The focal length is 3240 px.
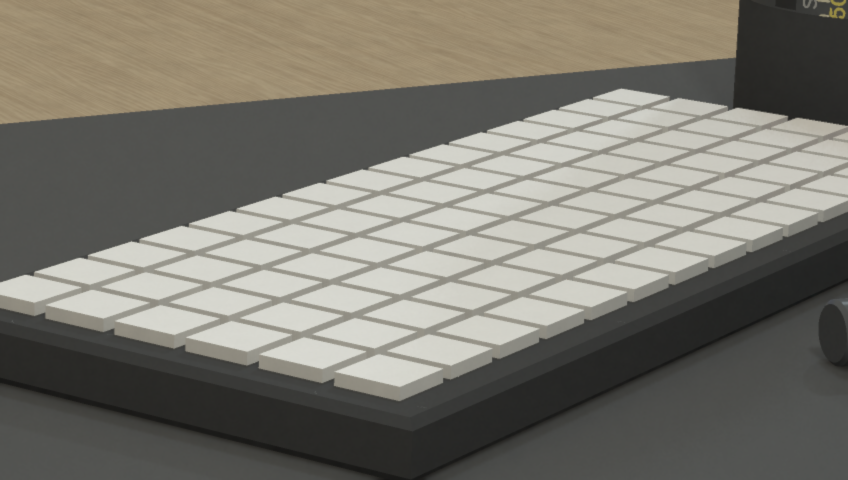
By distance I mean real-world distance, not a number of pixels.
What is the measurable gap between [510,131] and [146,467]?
0.833 feet

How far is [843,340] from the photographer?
2.387 feet

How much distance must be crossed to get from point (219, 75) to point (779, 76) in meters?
3.941

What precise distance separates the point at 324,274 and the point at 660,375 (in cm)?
7.9

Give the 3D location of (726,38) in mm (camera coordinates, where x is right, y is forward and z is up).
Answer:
(494, 5283, 329)

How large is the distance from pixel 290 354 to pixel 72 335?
0.051 metres

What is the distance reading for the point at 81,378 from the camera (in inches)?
26.93

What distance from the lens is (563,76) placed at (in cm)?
103.5

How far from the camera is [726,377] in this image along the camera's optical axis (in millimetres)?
722

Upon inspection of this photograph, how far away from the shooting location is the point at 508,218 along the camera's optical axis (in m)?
0.788

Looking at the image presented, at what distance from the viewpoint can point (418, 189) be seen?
811 millimetres

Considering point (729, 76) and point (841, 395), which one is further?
point (729, 76)

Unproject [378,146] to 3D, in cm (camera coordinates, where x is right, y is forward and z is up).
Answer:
(-1.3, 93.0, 2.7)

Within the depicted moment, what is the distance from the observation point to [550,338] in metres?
0.698

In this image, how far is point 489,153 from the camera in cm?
85.2

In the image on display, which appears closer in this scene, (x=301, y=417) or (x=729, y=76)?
(x=301, y=417)

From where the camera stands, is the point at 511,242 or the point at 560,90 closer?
the point at 511,242

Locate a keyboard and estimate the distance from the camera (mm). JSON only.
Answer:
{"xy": [448, 284], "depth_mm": 726}
